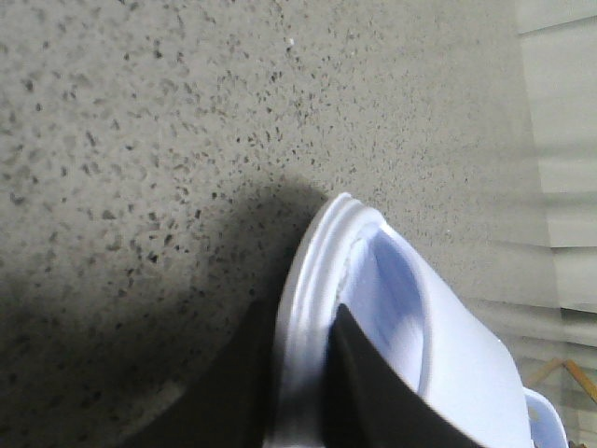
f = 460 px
Of the point at (480, 125) and the point at (563, 83), the more remote from the camera is the point at (563, 83).
Of the point at (288, 395) and the point at (265, 45), the more remote from the camera is the point at (265, 45).
Of the point at (438, 119) and the point at (98, 190), the more remote from the camera is the point at (438, 119).
